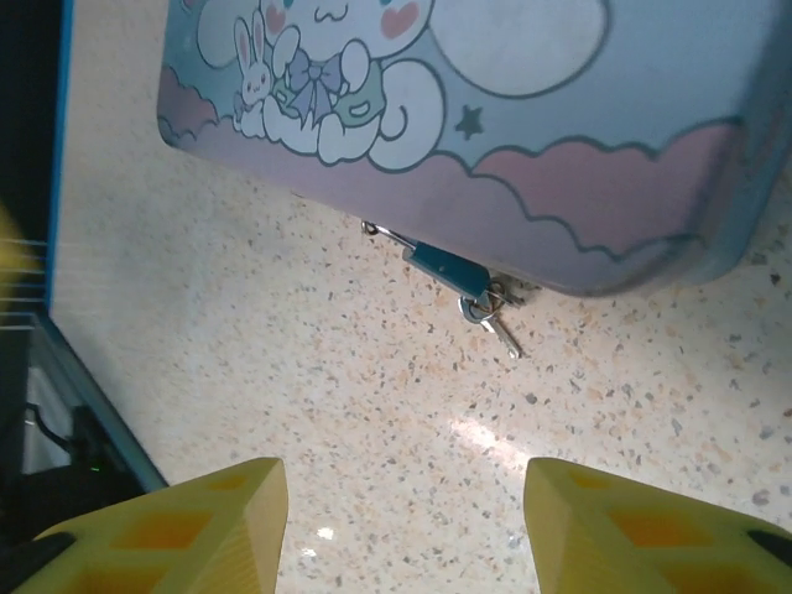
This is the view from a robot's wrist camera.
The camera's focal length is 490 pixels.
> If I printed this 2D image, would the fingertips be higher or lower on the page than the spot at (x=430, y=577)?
Higher.
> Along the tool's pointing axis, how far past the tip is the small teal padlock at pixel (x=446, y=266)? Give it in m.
0.067
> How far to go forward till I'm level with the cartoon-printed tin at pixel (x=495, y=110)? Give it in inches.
0.7
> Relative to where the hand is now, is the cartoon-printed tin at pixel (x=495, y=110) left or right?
right
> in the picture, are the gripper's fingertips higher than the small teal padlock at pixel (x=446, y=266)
No.
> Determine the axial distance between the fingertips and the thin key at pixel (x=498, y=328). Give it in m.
0.076
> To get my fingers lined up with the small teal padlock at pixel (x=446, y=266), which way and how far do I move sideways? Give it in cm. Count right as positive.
1.3
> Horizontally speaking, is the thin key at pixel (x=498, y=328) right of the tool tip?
Yes.
